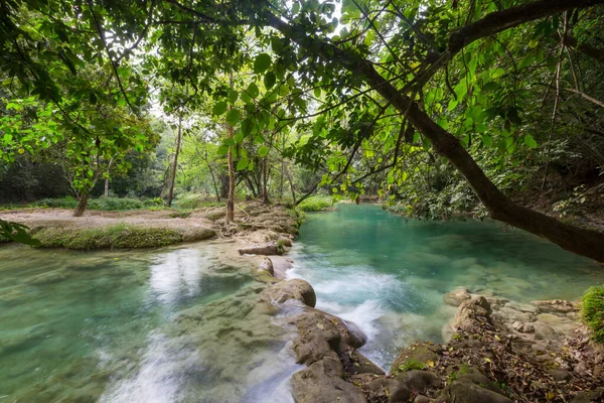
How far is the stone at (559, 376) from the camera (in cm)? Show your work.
Edges: (549, 374), (572, 376)
Actual size ≈ 30.8 cm
Size in the image = sqrt((572 - 549)^2 + (376 - 374)^2) = 23 px
Focal length ≈ 270 px
Depth = focal length * actual size / size in the image = 270 * 30.8 / 23 = 361.6 cm
